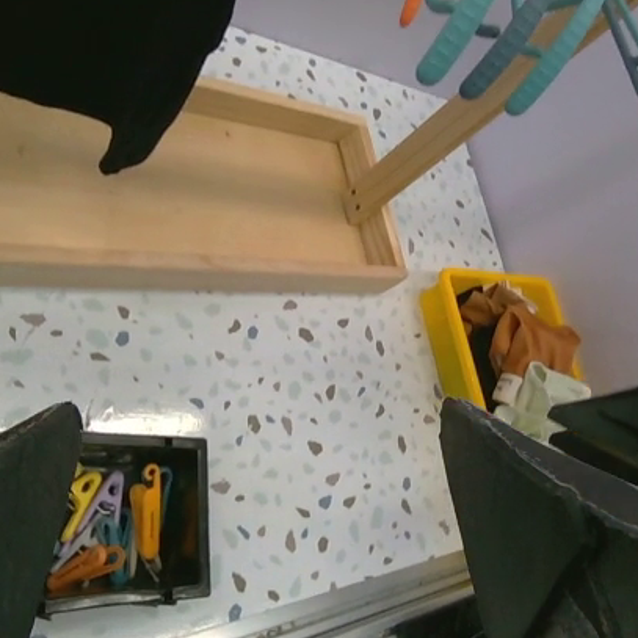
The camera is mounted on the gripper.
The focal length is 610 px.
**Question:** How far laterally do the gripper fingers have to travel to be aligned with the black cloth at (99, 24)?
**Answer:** 10.0 cm left

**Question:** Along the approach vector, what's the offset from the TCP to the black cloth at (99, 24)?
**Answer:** around 26.6 cm

